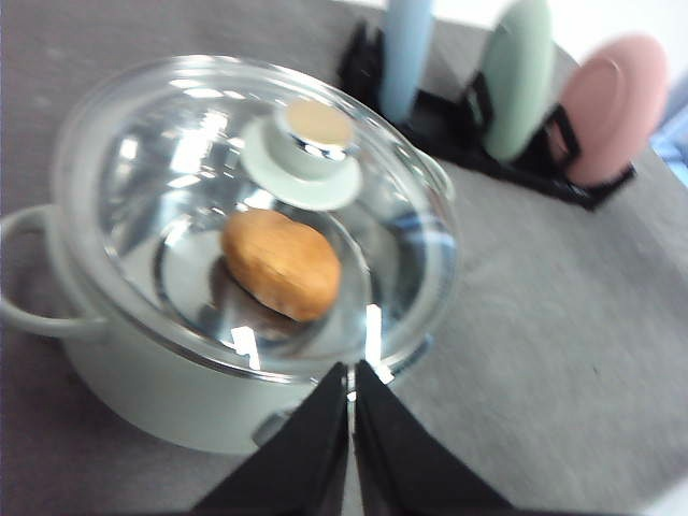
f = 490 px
Q: So how much further back is point <604, 99> than point <65, 227>, then? No need to be exact. Spell it out.
A: Thirty-eight centimetres.
Q: Does point <144, 450> appear deeper in the image than point <243, 418>? (yes/no)
A: Yes.
Q: Need the farther of point <439, 267> and point <87, 299> from the camera.
A: Point <439, 267>.
